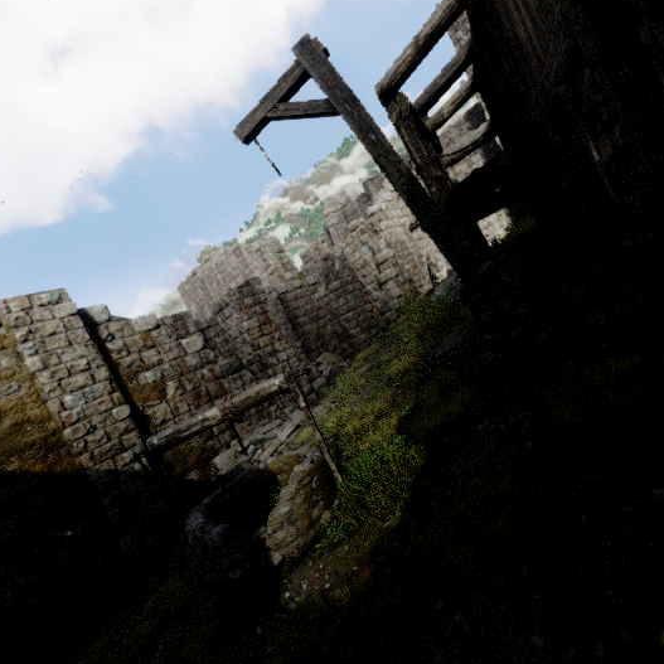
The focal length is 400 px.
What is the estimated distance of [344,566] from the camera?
3646 millimetres

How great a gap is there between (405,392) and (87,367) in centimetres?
721

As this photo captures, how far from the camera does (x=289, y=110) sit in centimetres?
543

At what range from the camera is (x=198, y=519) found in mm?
4960

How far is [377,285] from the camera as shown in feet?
70.7

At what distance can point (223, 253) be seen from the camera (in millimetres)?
29378

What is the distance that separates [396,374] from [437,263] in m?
15.6

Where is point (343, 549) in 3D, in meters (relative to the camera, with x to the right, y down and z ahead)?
(0.12, 2.19, 3.93)

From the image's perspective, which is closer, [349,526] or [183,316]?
[349,526]

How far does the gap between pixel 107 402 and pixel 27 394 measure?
4.86ft

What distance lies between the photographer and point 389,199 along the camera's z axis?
21.3 metres

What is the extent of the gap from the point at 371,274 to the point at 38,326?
15.4 metres

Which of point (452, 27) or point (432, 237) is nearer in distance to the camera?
point (432, 237)

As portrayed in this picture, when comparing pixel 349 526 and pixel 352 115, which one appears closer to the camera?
pixel 349 526

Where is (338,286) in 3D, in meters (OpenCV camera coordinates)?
(0.27, -1.75, 15.87)

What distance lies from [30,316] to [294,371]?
6883 mm

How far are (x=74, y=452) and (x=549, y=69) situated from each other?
10.8 metres

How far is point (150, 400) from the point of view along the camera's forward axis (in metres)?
10.3

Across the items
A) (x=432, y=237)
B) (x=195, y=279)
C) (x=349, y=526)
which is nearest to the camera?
(x=349, y=526)

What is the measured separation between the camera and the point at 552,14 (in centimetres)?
458

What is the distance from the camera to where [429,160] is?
8.64 meters

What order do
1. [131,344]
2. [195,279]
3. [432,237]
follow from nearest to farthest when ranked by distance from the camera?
[432,237], [131,344], [195,279]

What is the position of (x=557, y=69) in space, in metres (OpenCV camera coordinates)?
(2.77, -3.20, 5.00)
